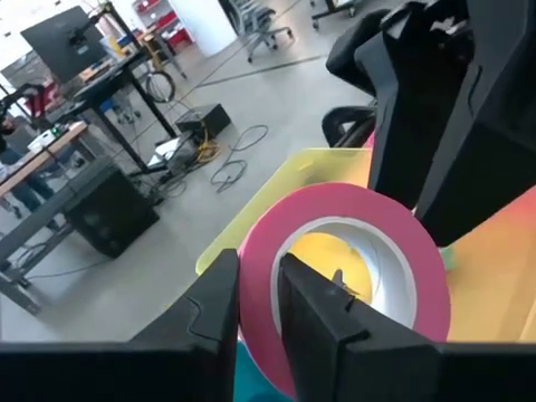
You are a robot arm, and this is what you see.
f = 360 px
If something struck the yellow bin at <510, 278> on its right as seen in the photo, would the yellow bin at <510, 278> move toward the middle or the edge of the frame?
the middle
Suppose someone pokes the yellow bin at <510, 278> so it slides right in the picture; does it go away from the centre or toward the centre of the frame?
away from the centre
